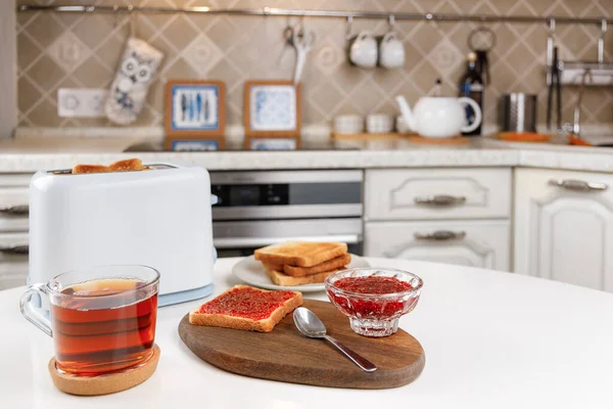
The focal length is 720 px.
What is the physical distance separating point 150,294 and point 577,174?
1.77 metres

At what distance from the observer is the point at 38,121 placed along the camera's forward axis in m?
2.72

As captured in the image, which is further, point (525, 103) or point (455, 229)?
point (525, 103)

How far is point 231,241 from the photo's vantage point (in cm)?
219

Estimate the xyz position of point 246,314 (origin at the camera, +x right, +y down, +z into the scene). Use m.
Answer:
(-0.07, 0.12, 0.81)

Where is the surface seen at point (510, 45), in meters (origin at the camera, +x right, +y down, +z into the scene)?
(0.83, -0.64, 2.93)

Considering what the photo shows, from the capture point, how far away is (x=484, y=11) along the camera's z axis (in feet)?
9.56

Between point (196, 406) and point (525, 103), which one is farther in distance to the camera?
point (525, 103)

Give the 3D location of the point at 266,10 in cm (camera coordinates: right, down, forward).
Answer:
(-15, -74, 277)

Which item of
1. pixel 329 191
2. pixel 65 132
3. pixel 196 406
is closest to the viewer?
pixel 196 406

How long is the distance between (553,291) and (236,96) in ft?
6.54

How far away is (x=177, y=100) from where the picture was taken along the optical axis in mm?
2762

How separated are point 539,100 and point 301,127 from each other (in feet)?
3.25

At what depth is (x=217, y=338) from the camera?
0.76 metres

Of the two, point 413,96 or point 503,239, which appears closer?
point 503,239

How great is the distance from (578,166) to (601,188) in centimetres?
9

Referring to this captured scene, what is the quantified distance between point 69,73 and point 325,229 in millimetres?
1205

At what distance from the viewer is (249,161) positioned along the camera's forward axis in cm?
218

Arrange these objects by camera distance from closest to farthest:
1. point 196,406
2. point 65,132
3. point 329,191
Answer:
point 196,406, point 329,191, point 65,132

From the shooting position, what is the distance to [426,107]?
8.41ft

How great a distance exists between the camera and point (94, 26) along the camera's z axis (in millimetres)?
2715

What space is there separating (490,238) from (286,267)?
4.75ft

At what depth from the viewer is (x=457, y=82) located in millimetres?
2914
